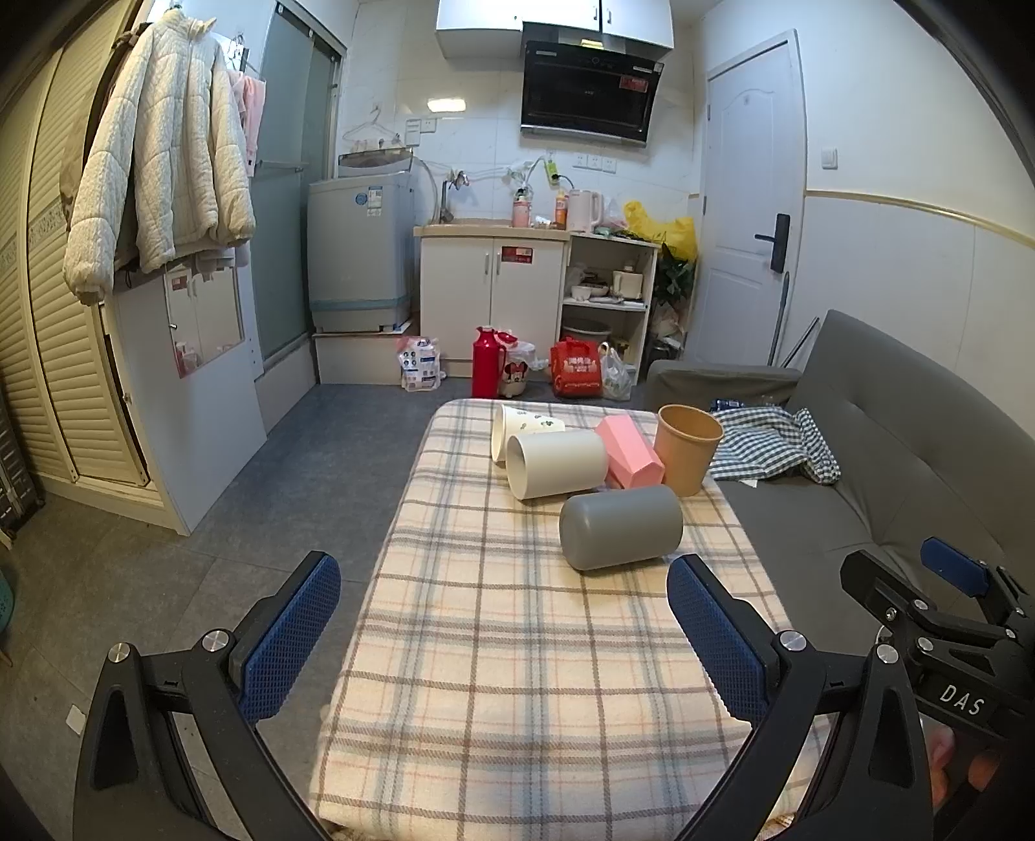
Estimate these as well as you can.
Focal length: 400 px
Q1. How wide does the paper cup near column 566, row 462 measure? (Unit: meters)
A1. 0.065

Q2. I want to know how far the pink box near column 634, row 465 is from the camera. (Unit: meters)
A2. 0.441

